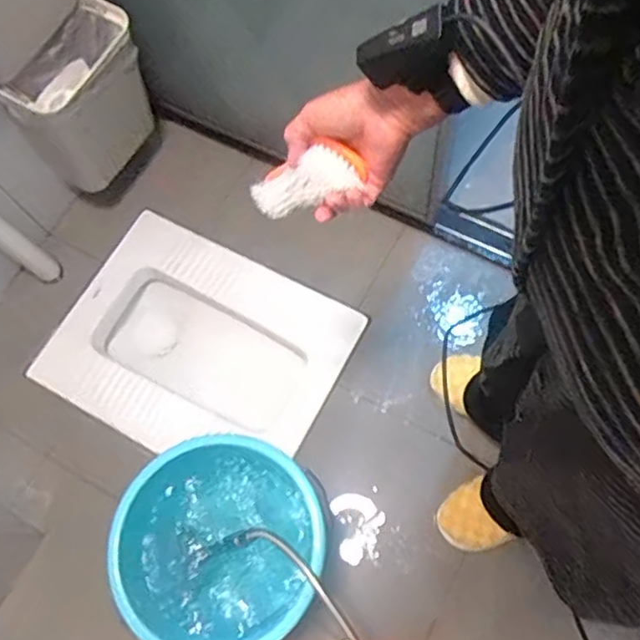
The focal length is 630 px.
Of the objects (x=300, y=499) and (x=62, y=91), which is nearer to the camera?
(x=300, y=499)

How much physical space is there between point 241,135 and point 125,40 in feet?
1.43

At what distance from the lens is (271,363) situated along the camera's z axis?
1293 mm

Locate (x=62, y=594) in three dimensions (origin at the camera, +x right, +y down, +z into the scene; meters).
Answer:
(-0.513, 0.546, 1.281)

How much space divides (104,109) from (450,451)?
3.007ft

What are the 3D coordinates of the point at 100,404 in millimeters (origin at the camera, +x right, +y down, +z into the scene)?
(-445, 172, 1300)

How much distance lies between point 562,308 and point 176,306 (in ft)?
4.05

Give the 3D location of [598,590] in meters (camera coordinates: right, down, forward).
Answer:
(0.261, 0.253, 0.586)

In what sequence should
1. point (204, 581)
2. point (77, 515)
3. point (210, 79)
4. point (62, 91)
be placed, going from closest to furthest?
point (204, 581)
point (62, 91)
point (77, 515)
point (210, 79)

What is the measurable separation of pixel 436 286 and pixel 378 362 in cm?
20.3

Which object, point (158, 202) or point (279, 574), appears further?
point (158, 202)

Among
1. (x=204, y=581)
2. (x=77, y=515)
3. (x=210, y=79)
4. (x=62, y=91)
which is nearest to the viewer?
(x=204, y=581)

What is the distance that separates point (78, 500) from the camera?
4.184 ft

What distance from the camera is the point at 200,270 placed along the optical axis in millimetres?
1362

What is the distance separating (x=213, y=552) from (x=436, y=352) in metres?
0.57

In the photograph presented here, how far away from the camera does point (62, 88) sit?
115.0cm

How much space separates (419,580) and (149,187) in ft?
3.18

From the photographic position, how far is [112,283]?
1326 mm

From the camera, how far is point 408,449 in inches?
47.92

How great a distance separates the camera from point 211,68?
4.521ft

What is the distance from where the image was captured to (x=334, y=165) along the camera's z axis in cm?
55.8

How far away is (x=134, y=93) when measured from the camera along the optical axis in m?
1.22

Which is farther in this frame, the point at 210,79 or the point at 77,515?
the point at 210,79
